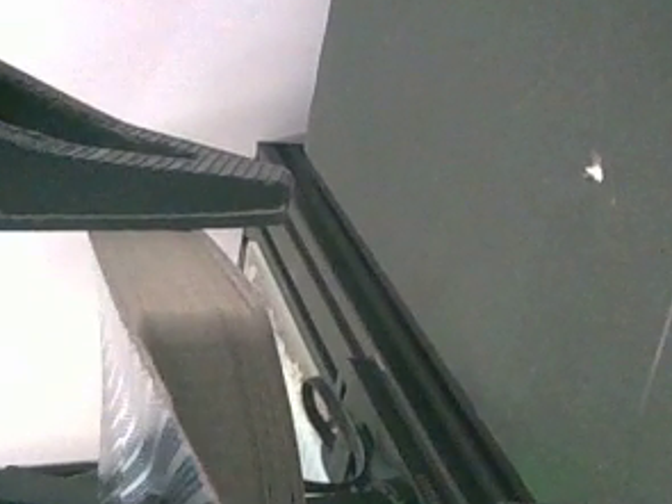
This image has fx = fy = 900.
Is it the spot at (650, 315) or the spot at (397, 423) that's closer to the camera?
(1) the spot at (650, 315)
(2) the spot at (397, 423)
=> 1
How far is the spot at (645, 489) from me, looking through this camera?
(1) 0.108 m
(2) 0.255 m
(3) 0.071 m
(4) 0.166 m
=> 2
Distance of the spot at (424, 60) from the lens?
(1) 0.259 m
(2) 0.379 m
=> 2
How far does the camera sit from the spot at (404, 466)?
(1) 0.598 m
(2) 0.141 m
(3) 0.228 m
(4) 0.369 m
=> 4
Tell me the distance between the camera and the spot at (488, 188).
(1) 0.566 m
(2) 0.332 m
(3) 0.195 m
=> 2
